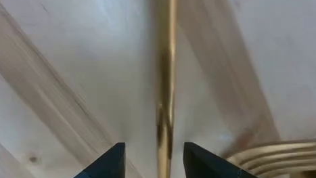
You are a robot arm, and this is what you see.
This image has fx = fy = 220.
the slim gold utensil handle at pixel (165, 97) from fingertips, gripper axes	right: 0 inches; up: 1 inch; back: 0 inches
